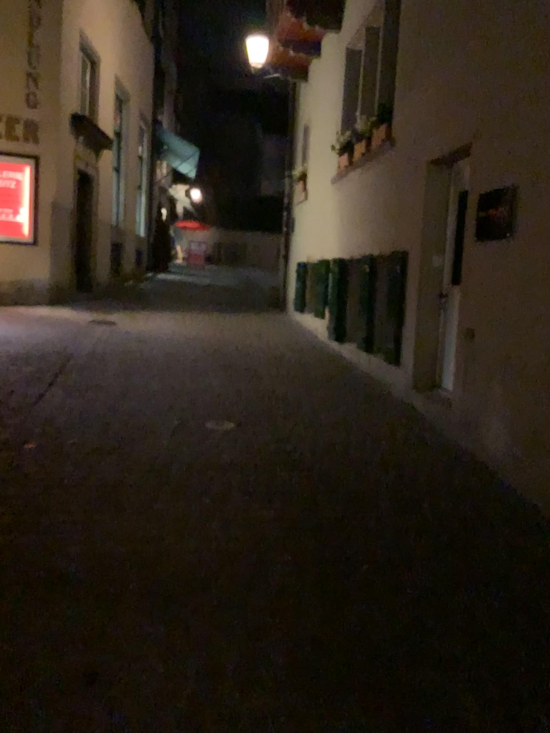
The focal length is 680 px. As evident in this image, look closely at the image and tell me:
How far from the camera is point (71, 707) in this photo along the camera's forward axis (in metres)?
1.86

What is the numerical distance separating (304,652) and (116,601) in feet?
2.25

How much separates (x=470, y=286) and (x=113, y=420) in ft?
8.31

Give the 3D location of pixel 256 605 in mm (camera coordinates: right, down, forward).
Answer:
(-63, 832, 2401)

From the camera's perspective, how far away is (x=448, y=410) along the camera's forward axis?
4831 mm

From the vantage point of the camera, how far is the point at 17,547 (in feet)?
8.99

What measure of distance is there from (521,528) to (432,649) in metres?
1.12

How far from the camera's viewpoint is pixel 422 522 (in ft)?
10.4

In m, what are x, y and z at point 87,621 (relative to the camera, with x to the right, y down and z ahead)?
(-0.61, 0.83, 2.26)

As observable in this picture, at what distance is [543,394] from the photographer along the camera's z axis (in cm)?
357

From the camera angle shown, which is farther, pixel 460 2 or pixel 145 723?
pixel 460 2

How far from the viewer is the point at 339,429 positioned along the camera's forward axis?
462 cm

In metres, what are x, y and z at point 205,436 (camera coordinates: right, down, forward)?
(-0.43, 0.44, 4.29)

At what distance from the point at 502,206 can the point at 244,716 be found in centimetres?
317

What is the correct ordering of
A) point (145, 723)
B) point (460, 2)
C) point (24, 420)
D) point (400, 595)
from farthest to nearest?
point (460, 2)
point (24, 420)
point (400, 595)
point (145, 723)

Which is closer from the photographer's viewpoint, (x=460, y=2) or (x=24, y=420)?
(x=24, y=420)

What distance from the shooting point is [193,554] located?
9.02 ft

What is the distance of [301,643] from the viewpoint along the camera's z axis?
2.19 metres

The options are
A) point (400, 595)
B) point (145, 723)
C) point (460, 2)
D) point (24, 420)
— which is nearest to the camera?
point (145, 723)

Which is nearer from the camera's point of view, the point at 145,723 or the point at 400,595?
the point at 145,723

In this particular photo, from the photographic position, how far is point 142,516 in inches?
122

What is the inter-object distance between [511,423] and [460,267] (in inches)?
53.0

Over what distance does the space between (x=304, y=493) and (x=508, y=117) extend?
2.47 meters
